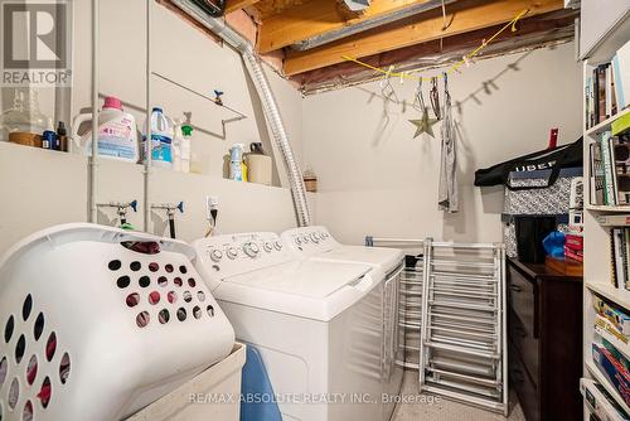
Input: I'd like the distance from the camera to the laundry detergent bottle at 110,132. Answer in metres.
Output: 1.16 meters
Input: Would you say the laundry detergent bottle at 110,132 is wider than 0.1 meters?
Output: yep
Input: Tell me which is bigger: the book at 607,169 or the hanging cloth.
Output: the hanging cloth
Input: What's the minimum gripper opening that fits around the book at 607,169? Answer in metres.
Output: 0.03 meters
